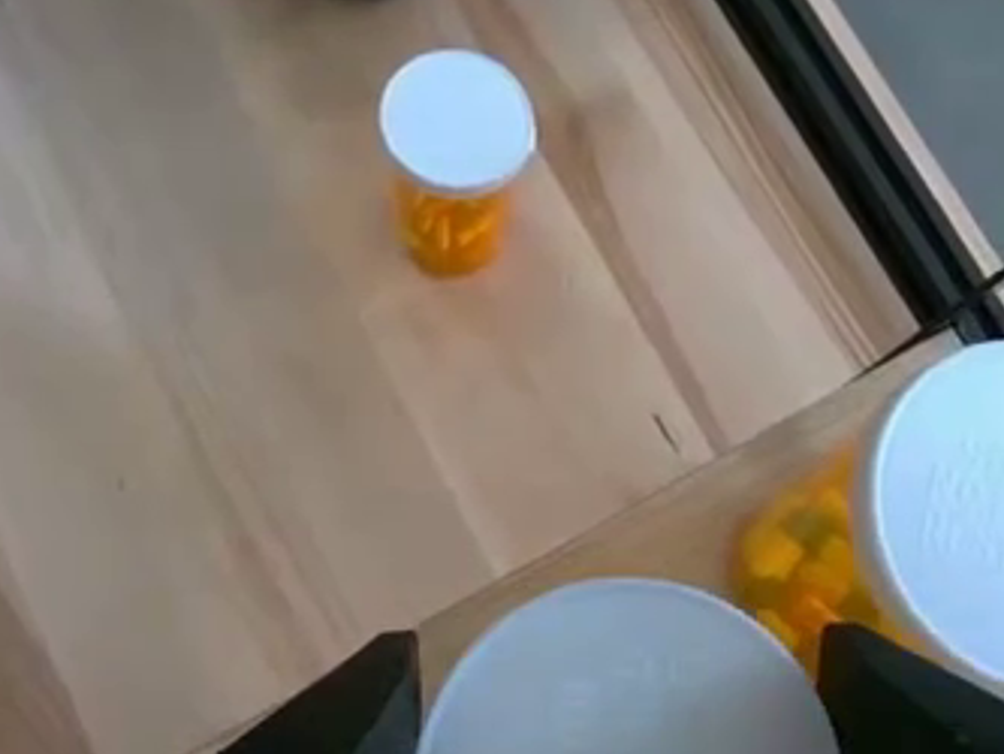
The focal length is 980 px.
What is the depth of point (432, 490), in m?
0.322
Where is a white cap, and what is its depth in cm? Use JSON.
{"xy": [459, 119], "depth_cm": 27.5}
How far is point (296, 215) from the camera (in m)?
0.335
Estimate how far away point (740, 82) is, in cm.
36.9
